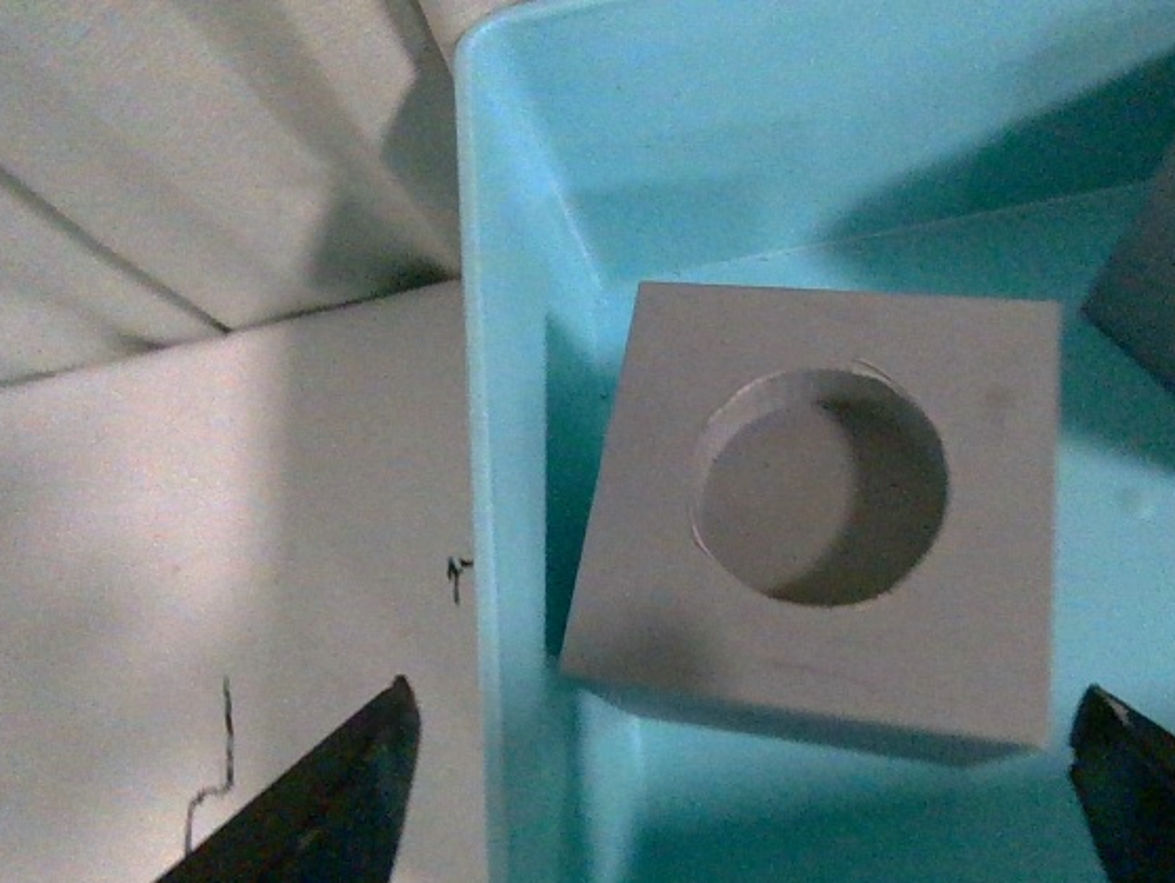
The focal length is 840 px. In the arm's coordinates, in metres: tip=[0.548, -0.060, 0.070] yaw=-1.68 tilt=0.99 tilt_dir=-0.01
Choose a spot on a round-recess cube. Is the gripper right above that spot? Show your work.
Round-recess cube: pixel (820, 527)
Spot straight below the gripper: (749, 821)
Error right in the picture ≈ 0.018 m
Error up in the picture ≈ 0.048 m
Picture right, in the arm's axes = (cos(yaw), sin(yaw)) = (cos(-1.68), sin(-1.68)) = (-0.109, -0.994)
Picture up, in the arm's axes = (-sin(yaw), cos(yaw)) = (0.994, -0.109)
Move = error right * picture right + error up * picture up = 0.018 * (-0.109, -0.994) + 0.048 * (0.994, -0.109) = (0.046, -0.023) m
New position = tip + move = (0.548, -0.060) + (0.046, -0.023) = (0.594, -0.083) m
Distance to move = sqrt(0.046^2 + (-0.023)^2) = 0.051 m
Lined up (within 0.02 m)? 0.051 >= 0.02, so no
